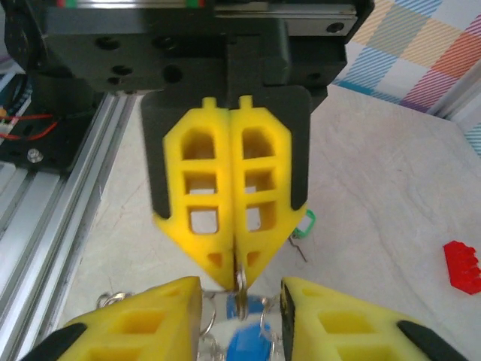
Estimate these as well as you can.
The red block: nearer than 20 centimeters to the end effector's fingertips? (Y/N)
N
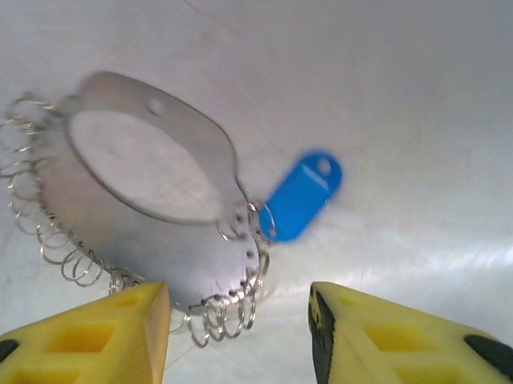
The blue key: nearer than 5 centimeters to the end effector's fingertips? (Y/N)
N
